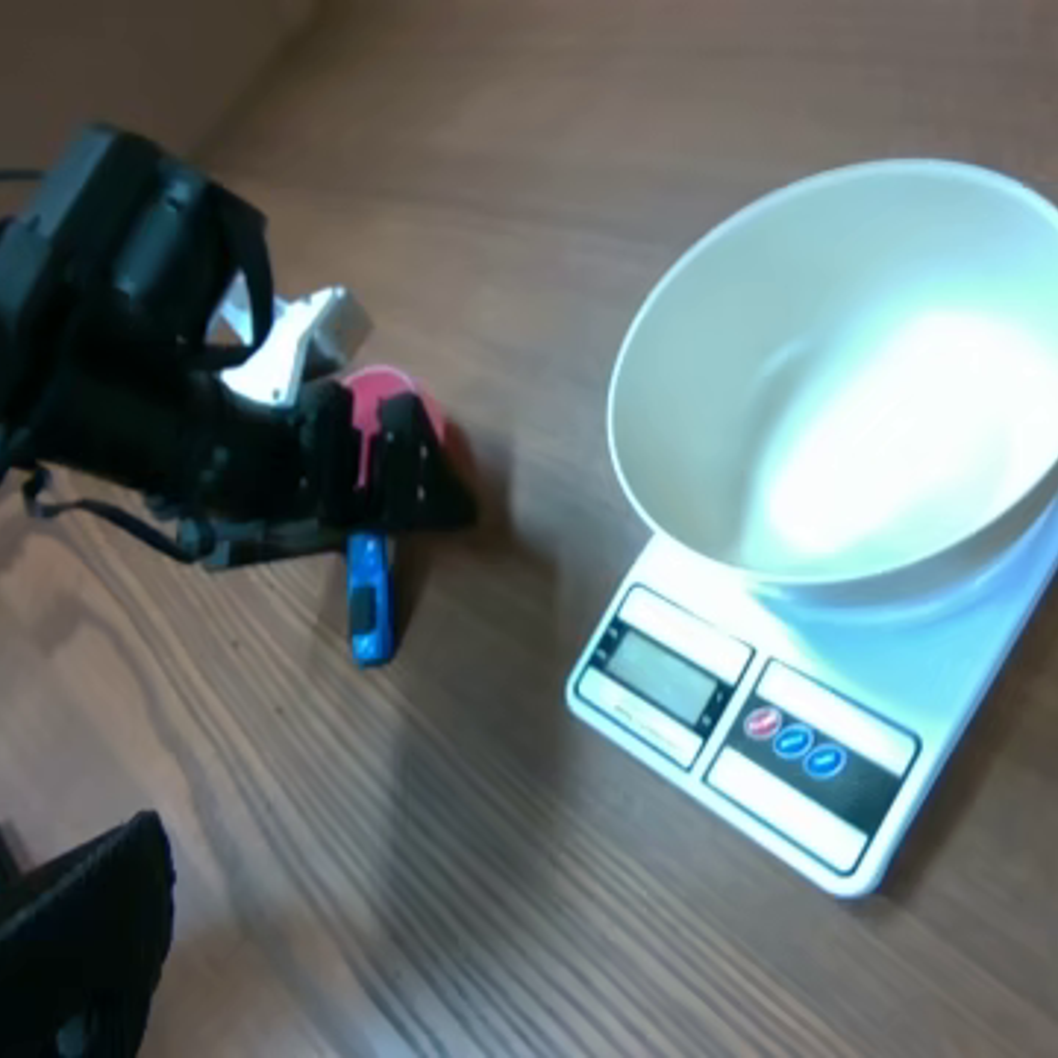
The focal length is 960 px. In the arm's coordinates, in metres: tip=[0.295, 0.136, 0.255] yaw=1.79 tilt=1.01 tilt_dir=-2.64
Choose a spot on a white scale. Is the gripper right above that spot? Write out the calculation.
White scale: at (794, 703)
Going straight down, the gripper lands at: (974, 1008)
Gap right in the image ≈ -0.046 m
Gap up in the image ≈ 0.102 m
Image right, in the arm's axes = (cos(yaw), sin(yaw)) = (cos(1.79), sin(1.79)) = (-0.217, 0.976)
Image up, in the arm's axes = (-sin(yaw), cos(yaw)) = (-0.976, -0.217)
Move = gap right × image right + gap up × image up = -0.046 × (-0.217, 0.976) + 0.102 × (-0.976, -0.217) = (-0.090, -0.067) m
New position = tip + move = (0.295, 0.136) + (-0.090, -0.067) = (0.205, 0.069) m
Distance to move = √((-0.090)² + (-0.067)²) = 0.112 m
Lined up (within 0.02 m)? 0.112 ≥ 0.02, so no
